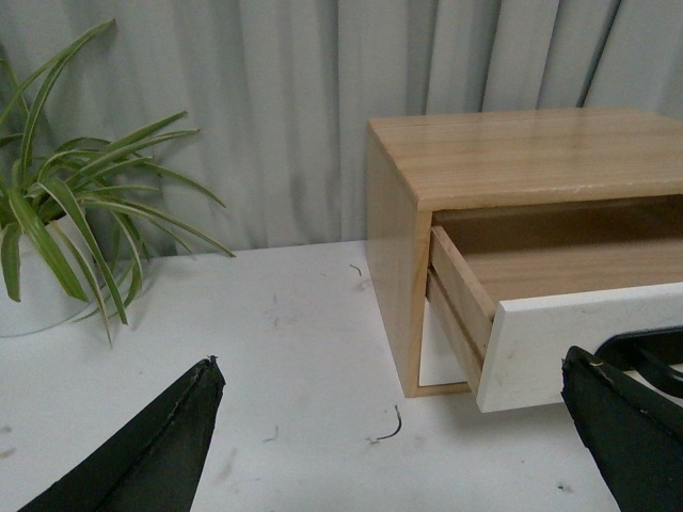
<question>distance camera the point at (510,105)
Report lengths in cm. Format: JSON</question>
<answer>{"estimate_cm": 56.0}</answer>
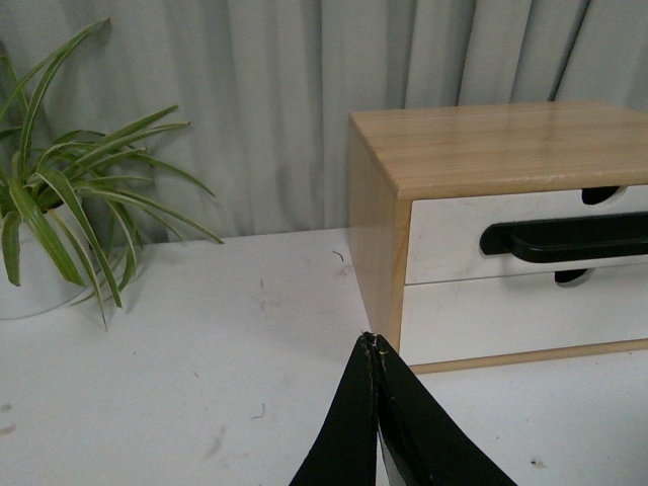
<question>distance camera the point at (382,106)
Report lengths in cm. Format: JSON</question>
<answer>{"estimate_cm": 56.6}</answer>
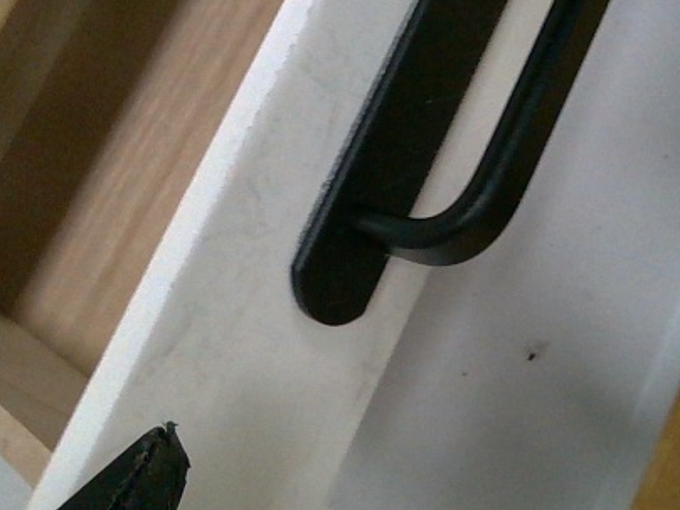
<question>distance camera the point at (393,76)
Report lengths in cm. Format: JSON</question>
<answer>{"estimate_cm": 14.1}</answer>
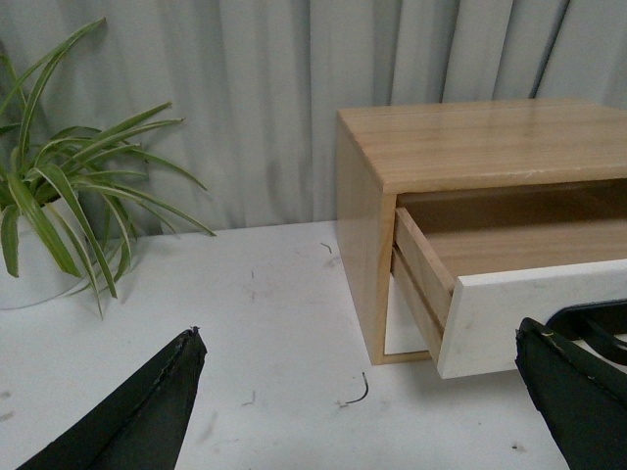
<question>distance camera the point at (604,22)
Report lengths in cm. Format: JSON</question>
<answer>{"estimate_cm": 51.9}</answer>
